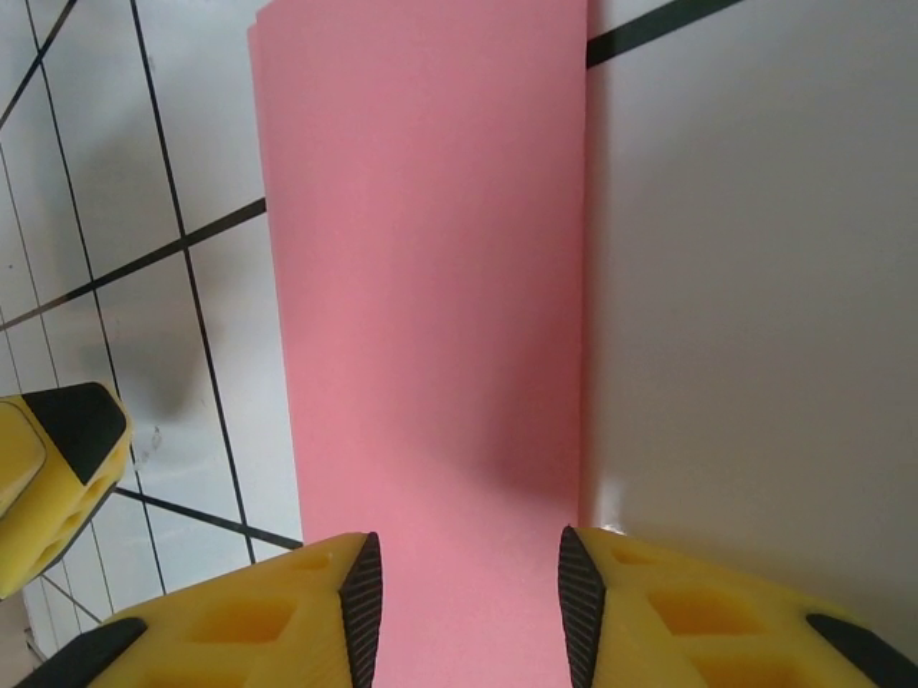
the pink sheet at (422, 121) depth along approach from the fingertips: 0.050 m.
fingertip centering move for the pink sheet at (422, 121): Left: 0.009 m, then up: 0.063 m.
